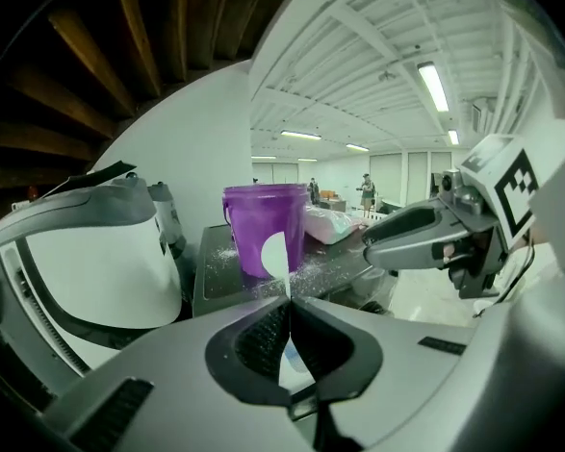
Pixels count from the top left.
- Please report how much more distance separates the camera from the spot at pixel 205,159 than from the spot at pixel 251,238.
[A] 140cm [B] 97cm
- B
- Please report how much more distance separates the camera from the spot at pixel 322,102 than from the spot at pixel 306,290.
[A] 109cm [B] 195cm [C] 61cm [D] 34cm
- B
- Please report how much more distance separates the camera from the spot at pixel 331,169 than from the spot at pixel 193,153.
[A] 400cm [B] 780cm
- A
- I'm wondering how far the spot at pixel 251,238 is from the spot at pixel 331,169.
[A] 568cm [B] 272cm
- A
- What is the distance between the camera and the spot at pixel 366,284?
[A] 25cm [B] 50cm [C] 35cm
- A
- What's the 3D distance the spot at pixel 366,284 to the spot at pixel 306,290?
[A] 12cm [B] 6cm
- A
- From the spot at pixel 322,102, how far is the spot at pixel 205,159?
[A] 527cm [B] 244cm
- B
